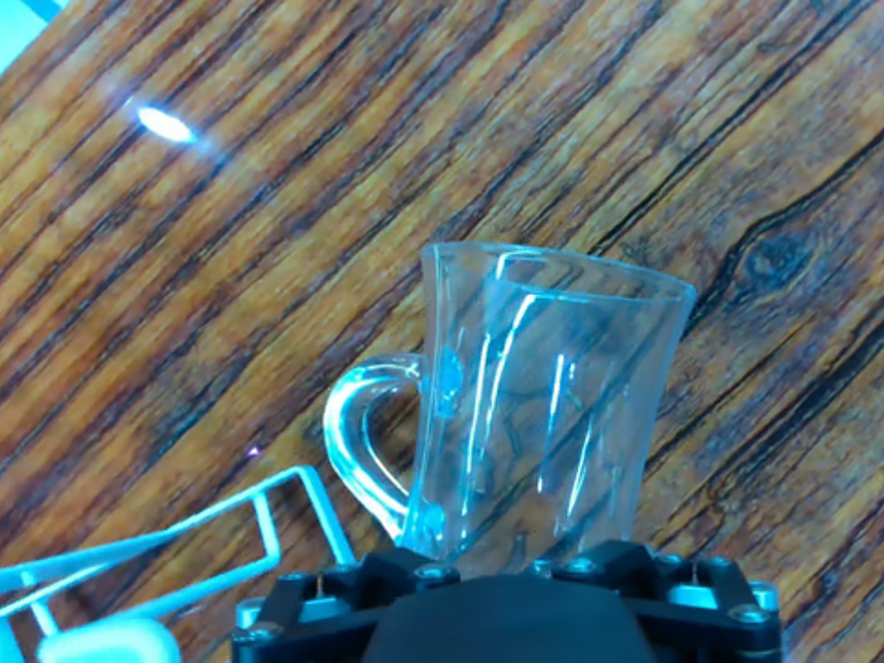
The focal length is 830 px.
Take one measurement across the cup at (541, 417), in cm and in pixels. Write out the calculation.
True size ≈ 11.3 cm
Edges: (356, 367), (647, 447)
Apparent size = √((647 - 356)² + (447 - 367)²) = 302 px
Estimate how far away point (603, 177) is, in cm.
32.6
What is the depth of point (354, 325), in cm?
32.3
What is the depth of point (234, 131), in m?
0.334
